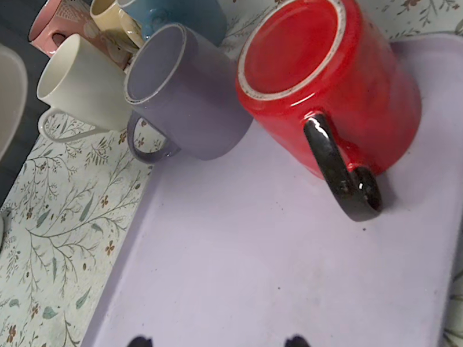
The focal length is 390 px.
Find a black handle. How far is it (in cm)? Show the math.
Position in the image: (356, 190)
Edge pixels: (310, 116), (373, 217)
Size in the image = √((373 - 310)² + (217 - 116)²) = 119 px
Physical size ≈ 6.2 cm
Distance from the camera = focal length × physical size / size in the image = 390 × 6.2 / 119 = 20.3 cm
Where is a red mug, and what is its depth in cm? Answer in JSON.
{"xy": [328, 91], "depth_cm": 19.3}
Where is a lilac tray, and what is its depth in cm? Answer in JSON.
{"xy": [247, 265], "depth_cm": 27.7}
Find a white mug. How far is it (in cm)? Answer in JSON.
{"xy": [81, 79], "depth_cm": 42.5}
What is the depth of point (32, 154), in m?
0.67
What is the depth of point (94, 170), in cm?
50.1
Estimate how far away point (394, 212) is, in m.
0.23
